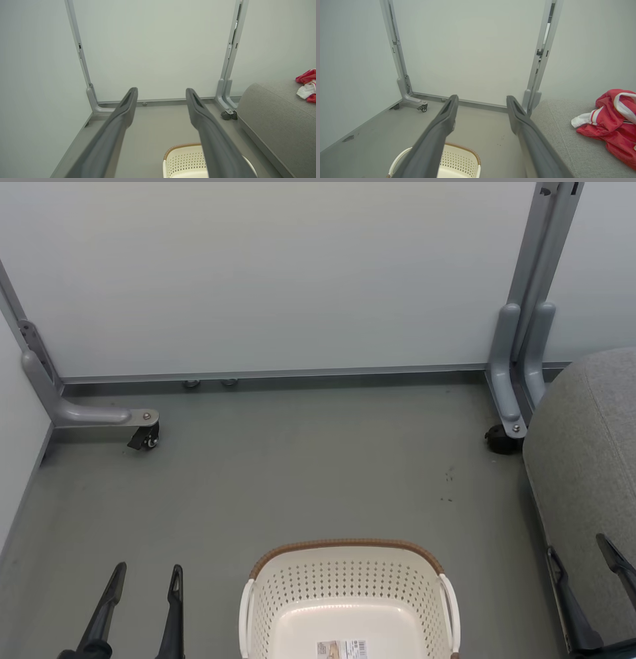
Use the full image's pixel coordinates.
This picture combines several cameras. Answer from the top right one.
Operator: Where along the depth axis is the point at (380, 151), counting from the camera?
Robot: 630 mm
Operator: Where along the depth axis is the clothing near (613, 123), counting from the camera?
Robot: 254 mm
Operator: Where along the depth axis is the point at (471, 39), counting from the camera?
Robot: 768 mm
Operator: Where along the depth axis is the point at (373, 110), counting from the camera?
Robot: 726 mm
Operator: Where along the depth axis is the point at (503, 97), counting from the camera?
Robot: 883 mm
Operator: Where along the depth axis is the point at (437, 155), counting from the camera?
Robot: 66 mm
